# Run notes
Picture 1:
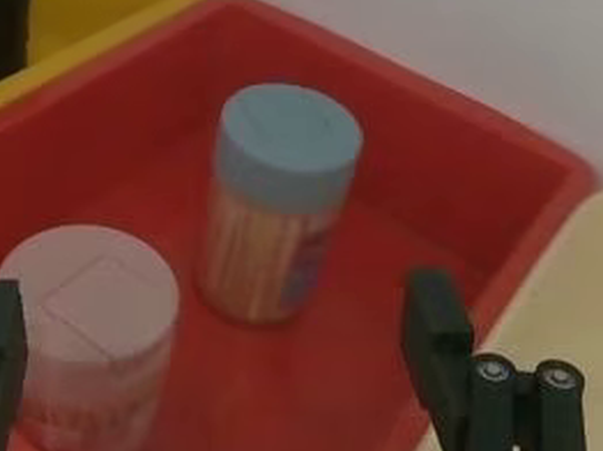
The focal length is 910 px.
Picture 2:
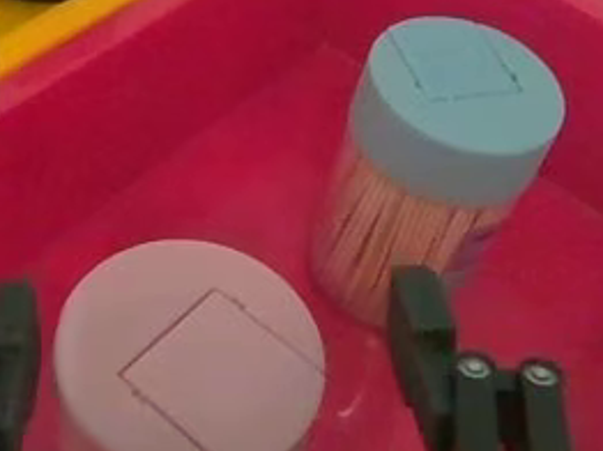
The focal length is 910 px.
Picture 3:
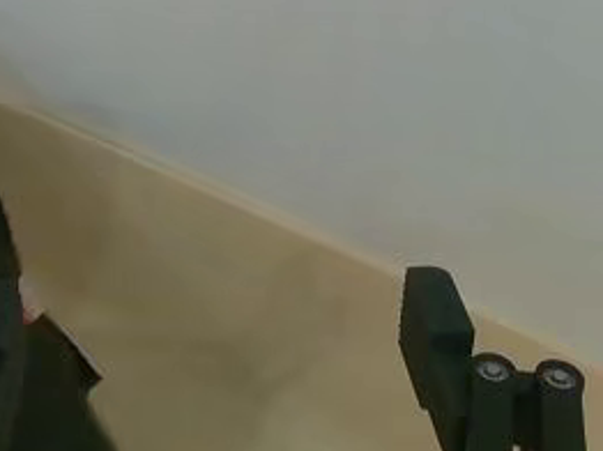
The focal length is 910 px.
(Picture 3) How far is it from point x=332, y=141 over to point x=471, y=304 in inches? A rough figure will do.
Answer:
2 inches
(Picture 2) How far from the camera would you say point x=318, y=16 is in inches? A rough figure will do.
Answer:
13 inches
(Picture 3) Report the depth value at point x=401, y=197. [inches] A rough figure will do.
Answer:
9 inches
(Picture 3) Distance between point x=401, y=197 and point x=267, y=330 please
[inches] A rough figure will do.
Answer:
2 inches
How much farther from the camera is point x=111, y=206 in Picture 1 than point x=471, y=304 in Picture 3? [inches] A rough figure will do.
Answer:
5 inches
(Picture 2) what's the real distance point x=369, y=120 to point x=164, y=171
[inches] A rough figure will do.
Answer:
3 inches
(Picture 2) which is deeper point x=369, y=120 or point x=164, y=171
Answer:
Point x=164, y=171
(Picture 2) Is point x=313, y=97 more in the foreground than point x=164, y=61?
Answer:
No
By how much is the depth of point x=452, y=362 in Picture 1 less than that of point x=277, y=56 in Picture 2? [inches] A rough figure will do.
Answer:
6 inches
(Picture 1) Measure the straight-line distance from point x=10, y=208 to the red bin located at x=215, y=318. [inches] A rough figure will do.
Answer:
3 inches
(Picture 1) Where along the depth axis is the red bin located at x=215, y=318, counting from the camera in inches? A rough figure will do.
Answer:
14 inches
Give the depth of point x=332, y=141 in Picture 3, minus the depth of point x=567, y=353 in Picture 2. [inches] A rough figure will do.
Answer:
-2 inches
